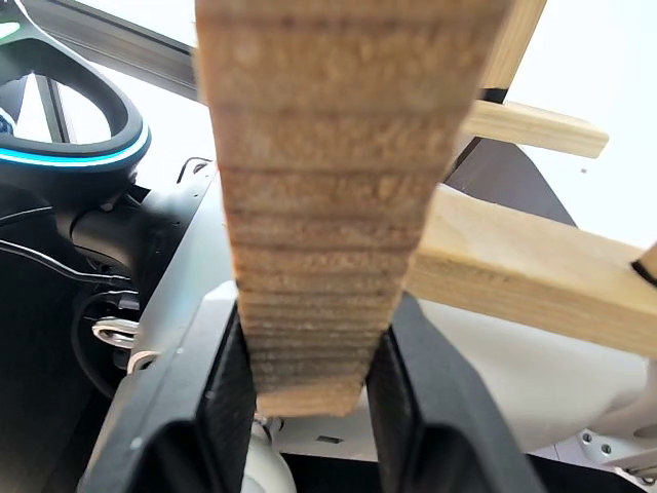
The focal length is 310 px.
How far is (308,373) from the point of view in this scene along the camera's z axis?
0.077 meters

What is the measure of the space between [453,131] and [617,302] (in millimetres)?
97

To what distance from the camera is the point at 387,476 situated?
0.067 m

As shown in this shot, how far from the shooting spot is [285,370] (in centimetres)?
7.6

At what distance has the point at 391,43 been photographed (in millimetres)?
38

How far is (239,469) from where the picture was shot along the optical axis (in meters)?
0.069

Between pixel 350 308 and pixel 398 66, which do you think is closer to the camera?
pixel 398 66

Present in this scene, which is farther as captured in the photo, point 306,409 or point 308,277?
point 306,409

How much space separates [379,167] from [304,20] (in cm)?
2.1

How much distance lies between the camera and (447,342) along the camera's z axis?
66 mm

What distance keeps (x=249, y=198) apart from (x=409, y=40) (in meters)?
0.031

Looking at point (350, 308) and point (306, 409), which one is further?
point (306, 409)

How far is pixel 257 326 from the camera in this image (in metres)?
0.067

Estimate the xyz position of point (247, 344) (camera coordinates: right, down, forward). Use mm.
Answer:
(-17, 18, 70)

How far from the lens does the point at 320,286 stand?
61 mm

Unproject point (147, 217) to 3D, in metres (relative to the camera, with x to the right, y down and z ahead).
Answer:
(-0.105, -0.028, 0.186)

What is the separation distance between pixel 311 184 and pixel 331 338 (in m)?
0.035
